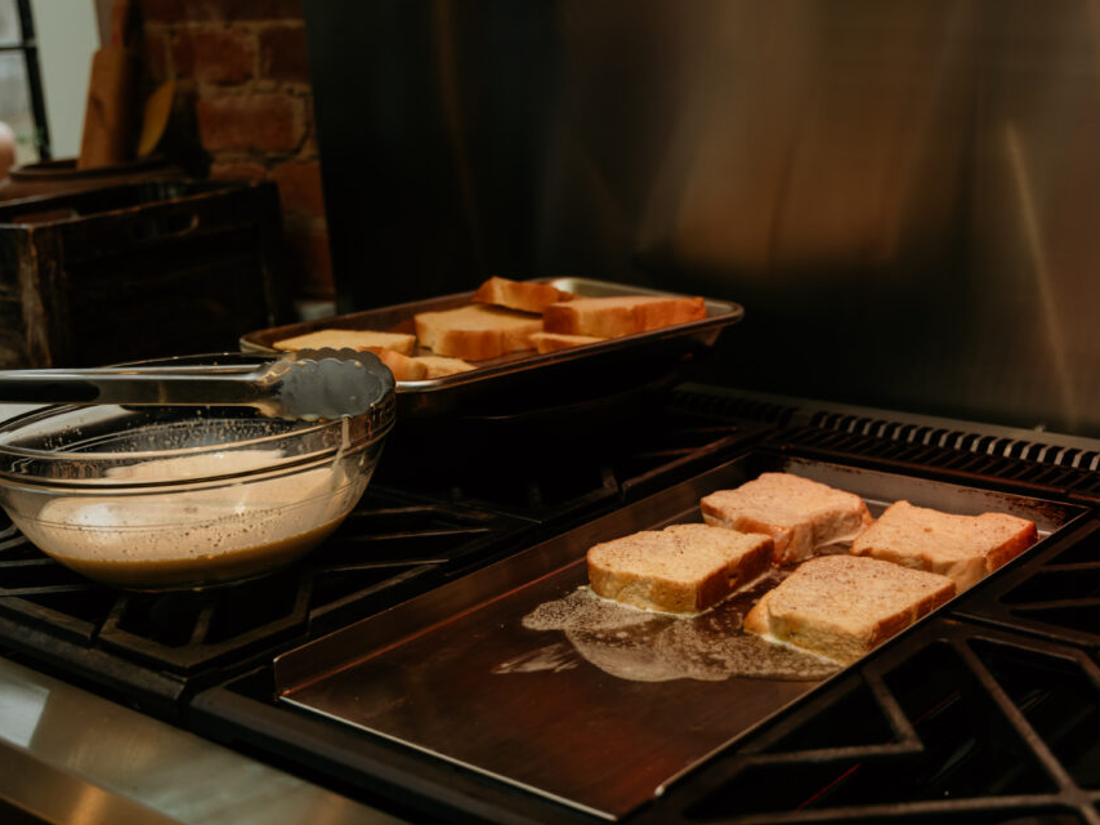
The distance from the camera to the glass mixing bowl near <175, 486> is 1.07 m.
